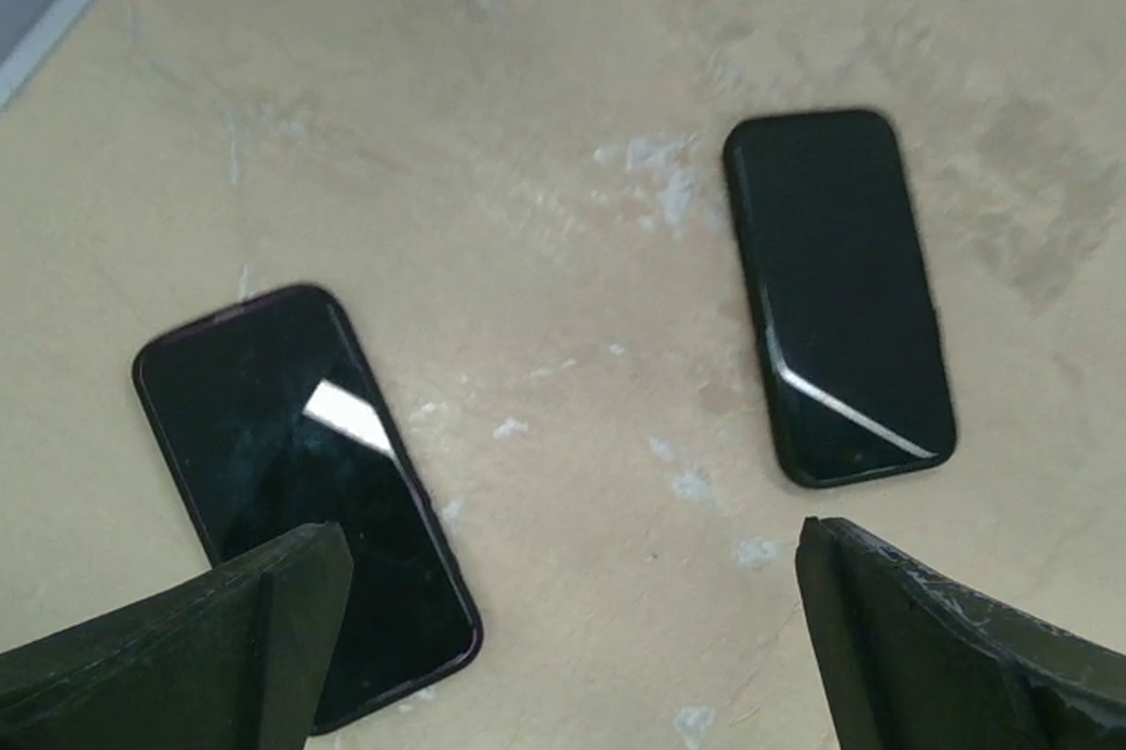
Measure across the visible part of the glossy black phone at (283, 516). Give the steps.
Actual size ≈ 7.5 cm
Edge pixels: (206, 551), (409, 461)
Size in the image = sqrt((409 - 206)^2 + (551 - 461)^2) = 222 px
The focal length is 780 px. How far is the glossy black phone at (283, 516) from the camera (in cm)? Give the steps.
Distance = focal length * actual size / size in the image = 780 * 7.5 / 222 = 26.4 cm
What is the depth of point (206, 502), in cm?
26.9
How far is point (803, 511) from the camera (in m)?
0.313
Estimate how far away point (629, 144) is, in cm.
31.5
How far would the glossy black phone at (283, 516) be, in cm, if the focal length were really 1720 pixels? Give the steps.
Distance = focal length * actual size / size in the image = 1720 * 7.5 / 222 = 58.1 cm
